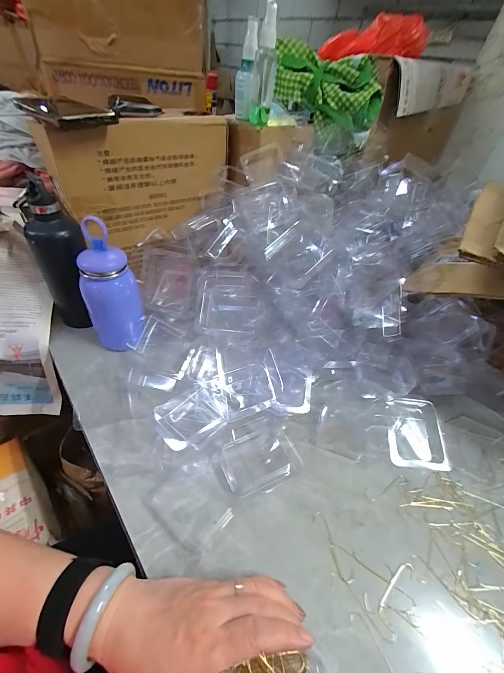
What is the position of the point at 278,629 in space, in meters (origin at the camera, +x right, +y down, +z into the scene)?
(0.019, 0.209, 0.200)

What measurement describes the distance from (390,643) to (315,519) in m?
0.106

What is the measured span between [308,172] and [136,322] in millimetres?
379

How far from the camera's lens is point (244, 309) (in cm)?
44.8

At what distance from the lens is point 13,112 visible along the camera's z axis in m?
0.461

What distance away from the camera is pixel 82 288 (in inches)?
15.20

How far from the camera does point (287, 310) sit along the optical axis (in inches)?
17.72

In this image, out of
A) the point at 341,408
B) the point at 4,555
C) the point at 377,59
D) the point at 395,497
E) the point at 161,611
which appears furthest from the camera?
the point at 377,59

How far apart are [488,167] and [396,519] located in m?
0.873

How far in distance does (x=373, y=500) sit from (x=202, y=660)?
0.228 m

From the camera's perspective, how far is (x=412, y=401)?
411 millimetres

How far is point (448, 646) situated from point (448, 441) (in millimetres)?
218

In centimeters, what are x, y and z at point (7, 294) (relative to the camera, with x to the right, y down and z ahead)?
(-38.8, -6.6, 45.1)

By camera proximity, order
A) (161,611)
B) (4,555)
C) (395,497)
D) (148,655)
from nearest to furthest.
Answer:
(148,655)
(161,611)
(4,555)
(395,497)

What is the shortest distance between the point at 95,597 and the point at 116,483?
10.8cm

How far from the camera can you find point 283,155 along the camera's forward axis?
529 millimetres

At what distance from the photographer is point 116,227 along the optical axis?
500mm

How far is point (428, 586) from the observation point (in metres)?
0.276

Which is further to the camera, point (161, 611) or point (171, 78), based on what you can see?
point (171, 78)

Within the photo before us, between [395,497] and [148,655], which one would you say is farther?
[395,497]

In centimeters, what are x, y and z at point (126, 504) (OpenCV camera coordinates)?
(-13.5, 18.1, 30.0)

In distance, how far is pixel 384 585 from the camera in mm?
272

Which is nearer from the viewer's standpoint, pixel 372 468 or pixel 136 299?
pixel 372 468
